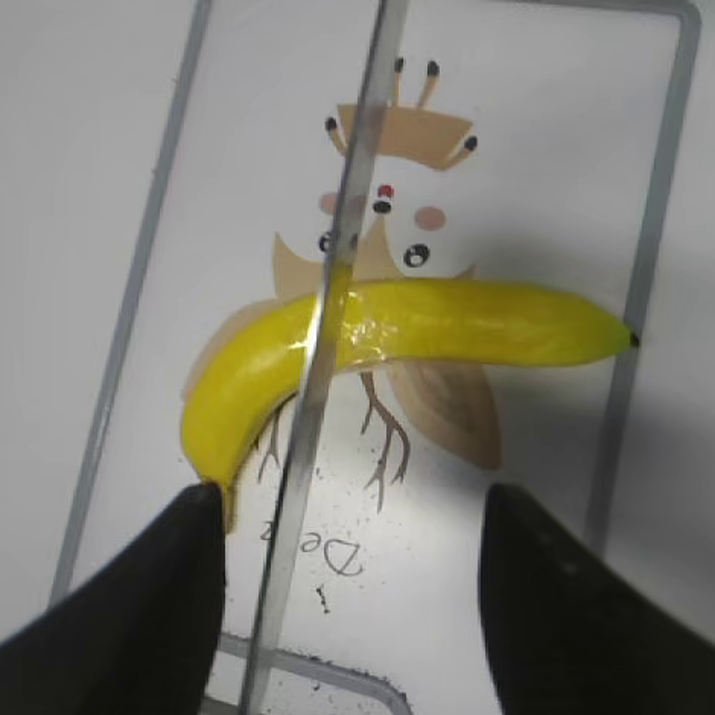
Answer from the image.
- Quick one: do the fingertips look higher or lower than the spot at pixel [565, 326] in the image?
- In the image, the fingertips appear lower than the spot at pixel [565, 326].
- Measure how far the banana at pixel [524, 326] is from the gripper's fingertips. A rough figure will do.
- Looks like 17 centimeters.
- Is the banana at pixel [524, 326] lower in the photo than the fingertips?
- No.
